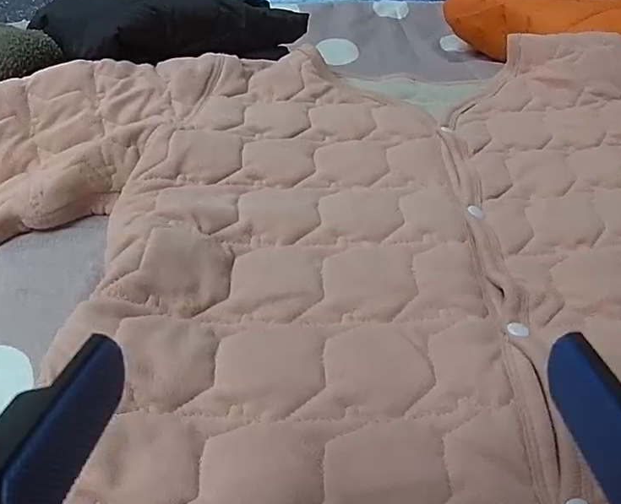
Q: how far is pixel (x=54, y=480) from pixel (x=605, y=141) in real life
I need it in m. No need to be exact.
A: approx 0.42 m
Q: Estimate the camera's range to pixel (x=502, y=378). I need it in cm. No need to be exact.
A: Looks like 22 cm.
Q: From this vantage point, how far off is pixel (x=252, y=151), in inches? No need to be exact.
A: That's 14 in.
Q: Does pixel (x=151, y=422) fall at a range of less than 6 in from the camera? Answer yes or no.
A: no
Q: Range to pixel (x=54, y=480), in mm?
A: Roughly 78 mm.
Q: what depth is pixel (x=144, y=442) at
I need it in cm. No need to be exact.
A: 20 cm from the camera.
